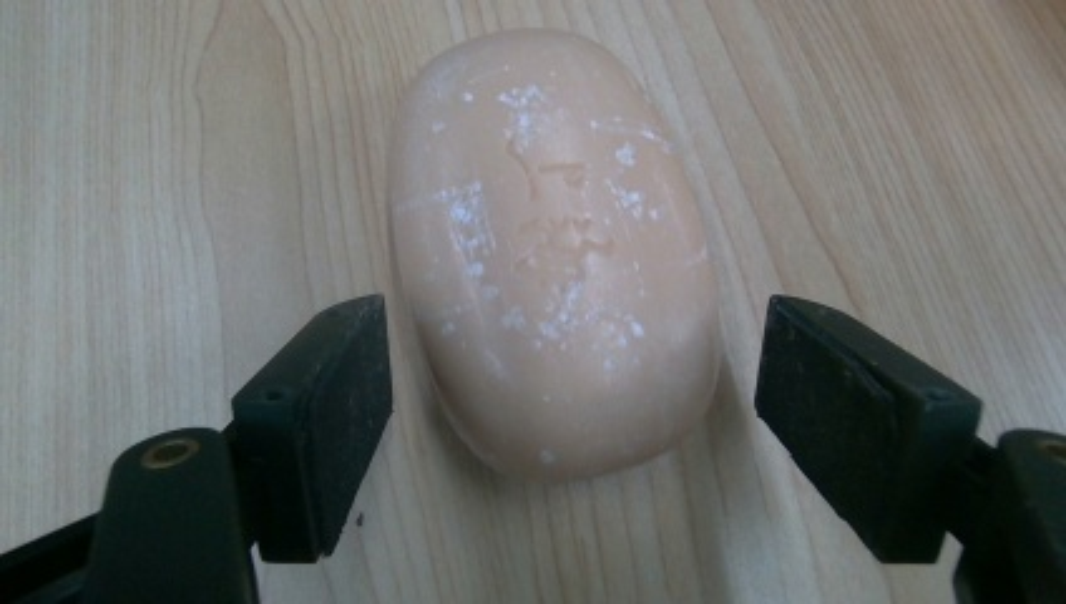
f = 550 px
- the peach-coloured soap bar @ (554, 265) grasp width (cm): 4.7
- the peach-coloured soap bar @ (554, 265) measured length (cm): 7.7
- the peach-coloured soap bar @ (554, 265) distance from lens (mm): 93
